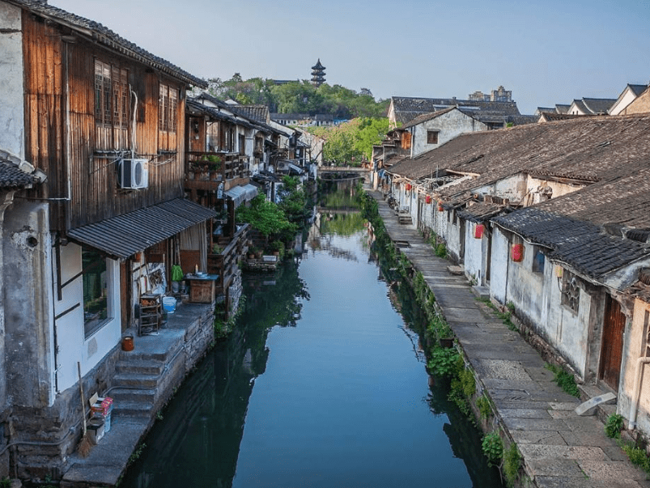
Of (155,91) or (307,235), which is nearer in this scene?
(155,91)

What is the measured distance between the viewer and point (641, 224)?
987 centimetres

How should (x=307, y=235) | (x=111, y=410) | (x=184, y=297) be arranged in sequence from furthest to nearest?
(x=307, y=235) > (x=184, y=297) > (x=111, y=410)

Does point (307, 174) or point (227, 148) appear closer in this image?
point (227, 148)

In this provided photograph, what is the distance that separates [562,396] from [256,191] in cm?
1504

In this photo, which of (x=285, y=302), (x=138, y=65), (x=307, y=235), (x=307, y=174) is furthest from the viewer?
(x=307, y=174)

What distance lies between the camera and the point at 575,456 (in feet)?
29.3

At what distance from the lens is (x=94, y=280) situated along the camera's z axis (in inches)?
451

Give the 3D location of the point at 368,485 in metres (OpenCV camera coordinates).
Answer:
(0.72, 3.96, 10.38)

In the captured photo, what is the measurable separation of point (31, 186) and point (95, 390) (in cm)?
397

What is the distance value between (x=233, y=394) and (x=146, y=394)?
3.36 meters

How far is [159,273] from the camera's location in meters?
15.6

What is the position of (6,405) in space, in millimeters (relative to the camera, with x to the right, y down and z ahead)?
(-4554, 2312, 9062)

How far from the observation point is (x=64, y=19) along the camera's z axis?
854cm

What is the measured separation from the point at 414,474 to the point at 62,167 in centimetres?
754

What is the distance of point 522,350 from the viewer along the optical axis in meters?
14.1

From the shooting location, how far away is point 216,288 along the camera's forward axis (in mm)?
17281

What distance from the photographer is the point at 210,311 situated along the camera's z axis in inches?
637

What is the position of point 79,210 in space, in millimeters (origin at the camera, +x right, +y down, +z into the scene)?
(-3771, -523, 9758)

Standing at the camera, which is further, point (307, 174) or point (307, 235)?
point (307, 174)

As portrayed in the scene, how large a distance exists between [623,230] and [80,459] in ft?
28.5

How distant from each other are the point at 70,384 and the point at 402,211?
34.9 metres

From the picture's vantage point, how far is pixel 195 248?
17.7m
